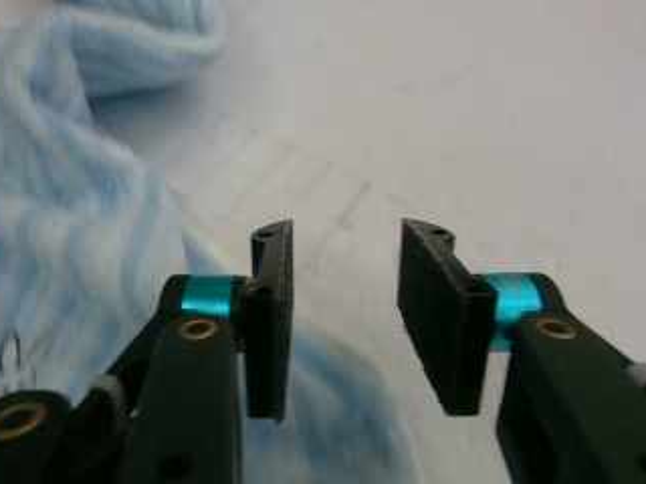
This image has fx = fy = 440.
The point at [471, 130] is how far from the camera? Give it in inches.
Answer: roughly 8 in
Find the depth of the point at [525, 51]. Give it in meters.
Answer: roughly 0.24 m
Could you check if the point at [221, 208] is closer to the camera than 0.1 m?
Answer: nope
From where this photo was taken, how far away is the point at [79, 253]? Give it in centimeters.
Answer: roughly 14 cm
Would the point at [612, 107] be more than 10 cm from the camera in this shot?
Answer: yep
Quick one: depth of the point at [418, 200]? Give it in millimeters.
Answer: roughly 179 mm
